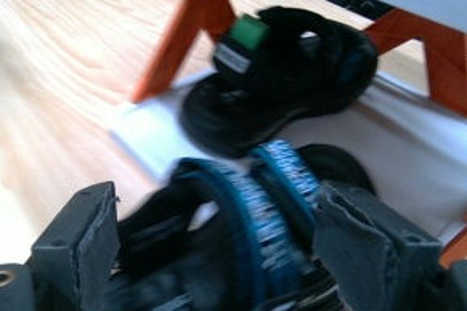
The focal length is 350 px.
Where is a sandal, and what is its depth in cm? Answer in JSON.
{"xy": [294, 61], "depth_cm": 25.2}
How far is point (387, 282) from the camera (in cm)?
7.0
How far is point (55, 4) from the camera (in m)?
0.445
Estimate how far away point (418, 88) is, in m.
0.334
